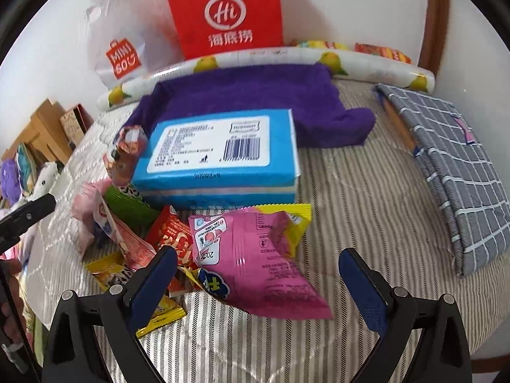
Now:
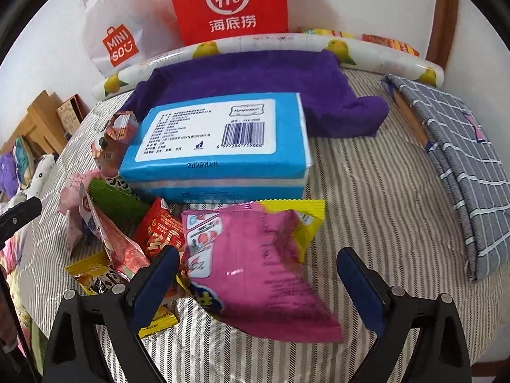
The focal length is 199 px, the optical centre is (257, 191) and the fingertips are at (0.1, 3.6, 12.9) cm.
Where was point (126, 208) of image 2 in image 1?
[137, 215]
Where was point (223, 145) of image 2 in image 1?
[224, 158]
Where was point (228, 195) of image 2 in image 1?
[229, 202]
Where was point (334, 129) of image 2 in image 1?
[324, 139]
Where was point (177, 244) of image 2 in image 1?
[186, 244]
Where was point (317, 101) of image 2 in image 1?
[309, 114]
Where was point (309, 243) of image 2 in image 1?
[299, 241]
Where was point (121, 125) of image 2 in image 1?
[132, 139]
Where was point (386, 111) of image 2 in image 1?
[373, 121]
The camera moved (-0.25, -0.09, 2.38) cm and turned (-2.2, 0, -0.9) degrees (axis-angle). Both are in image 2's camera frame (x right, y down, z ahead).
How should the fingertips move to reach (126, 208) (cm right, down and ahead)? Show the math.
Match in image 1: (137, 215)
Lens distortion: too large to triangulate
Estimated depth ~ 14.5 cm
Right of the camera ~ -11.4 cm
Down from the camera ~ 1.5 cm
From the fingertips = (right, down, depth) - fingertips = (-11.4, 1.5, 14.5) - (0.1, 3.6, 12.9) = (-11.5, -2.1, 1.6) cm
Is that point where the fingertips would close? no
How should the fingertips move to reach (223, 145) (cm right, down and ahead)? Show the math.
Match in image 1: (224, 158)
Lens distortion: small
With the camera's turn undone = (224, 158) rotated by (2.2, 0, 0.9) degrees = (224, 150)
Shift in y = 150 - 145 = 5 px, too small to triangulate
Estimated depth ~ 13.5 cm
Right of the camera = (x - centre x) * depth / focal length = (223 - 257) * 13.5 / 199 = -2.3 cm
Down from the camera = (y - centre y) * depth / focal length = (145 - 191) * 13.5 / 199 = -3.1 cm
From the fingertips = (right, down, depth) - fingertips = (-2.3, -3.1, 13.5) - (0.1, 3.6, 12.9) = (-2.4, -6.7, 0.6) cm
Is that point where the fingertips would close? no
